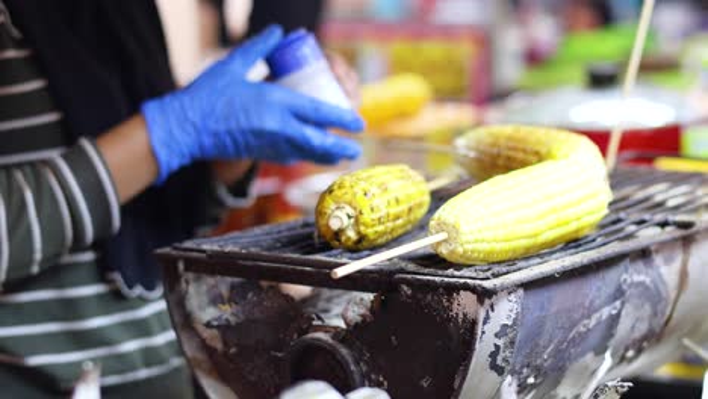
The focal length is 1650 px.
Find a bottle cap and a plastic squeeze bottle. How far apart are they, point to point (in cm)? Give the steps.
Bottle cap: pixel (294, 53), depth ≈ 147.0 cm
Plastic squeeze bottle: pixel (304, 68), depth ≈ 147.9 cm
Gap across the image ≈ 1.6 cm
Depth gap = 147.9 - 147.0 = 0.9 cm
Straight-line distance = √(gap across the image² + depth gap²) = √(1.6² + 0.9²) = 1.8 cm
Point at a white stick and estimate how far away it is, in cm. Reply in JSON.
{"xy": [386, 256], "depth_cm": 112.1}
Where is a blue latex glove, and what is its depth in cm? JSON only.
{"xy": [245, 118], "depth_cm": 149.6}
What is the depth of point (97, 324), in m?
1.507
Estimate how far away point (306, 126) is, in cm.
150.6
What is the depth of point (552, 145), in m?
1.293
